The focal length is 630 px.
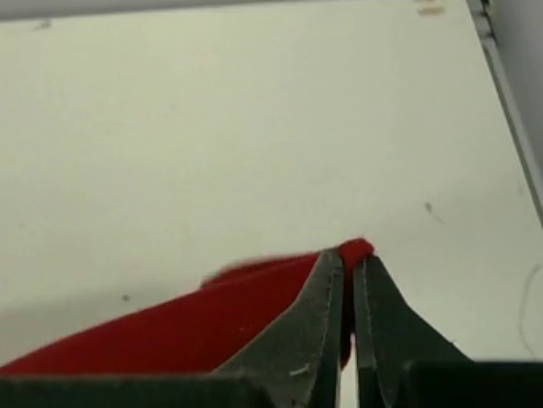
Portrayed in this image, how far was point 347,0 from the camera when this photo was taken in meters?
0.67

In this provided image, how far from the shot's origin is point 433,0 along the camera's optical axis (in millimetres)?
669

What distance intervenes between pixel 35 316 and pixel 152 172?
0.15 meters

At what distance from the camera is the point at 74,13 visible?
64.6cm

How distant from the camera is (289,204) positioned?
1.884ft

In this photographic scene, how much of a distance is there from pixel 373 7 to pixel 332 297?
1.989 feet

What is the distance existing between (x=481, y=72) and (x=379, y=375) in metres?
0.62

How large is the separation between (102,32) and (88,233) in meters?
0.21

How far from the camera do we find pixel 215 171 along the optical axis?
0.58 metres

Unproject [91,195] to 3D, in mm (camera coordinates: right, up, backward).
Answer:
(-156, 9, -573)

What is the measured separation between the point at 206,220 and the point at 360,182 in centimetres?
14.5

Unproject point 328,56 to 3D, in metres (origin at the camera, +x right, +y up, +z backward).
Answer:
(0.059, 0.152, -0.636)

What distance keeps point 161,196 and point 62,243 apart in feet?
0.29

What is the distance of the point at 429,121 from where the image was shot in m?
0.61

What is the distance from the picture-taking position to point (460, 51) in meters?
0.65

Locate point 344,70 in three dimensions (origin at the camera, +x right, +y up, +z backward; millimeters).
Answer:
(75, 136, -631)

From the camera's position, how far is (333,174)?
0.59 meters

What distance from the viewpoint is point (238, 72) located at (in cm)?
62.5
